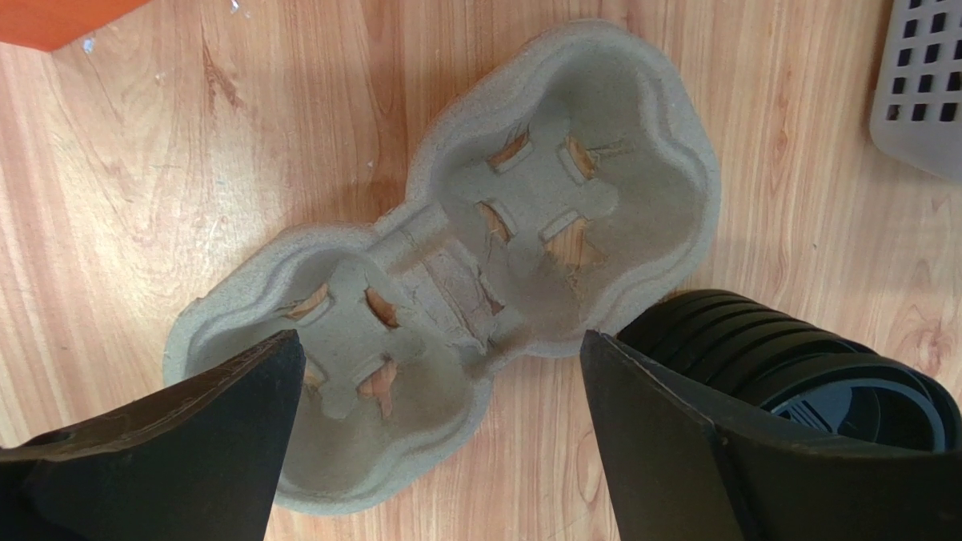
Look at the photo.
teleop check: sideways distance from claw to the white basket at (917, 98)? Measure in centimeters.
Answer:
Right: 18.6 centimeters
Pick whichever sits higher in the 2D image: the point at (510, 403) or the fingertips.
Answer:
The fingertips
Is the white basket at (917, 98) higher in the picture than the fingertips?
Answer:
Yes
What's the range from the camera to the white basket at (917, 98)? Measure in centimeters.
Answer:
20.0 centimeters
